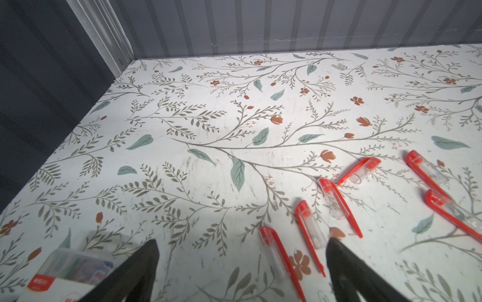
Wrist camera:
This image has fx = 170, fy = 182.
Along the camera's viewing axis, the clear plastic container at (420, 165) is 16 cm out.
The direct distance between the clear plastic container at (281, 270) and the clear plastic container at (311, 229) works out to 4 cm.
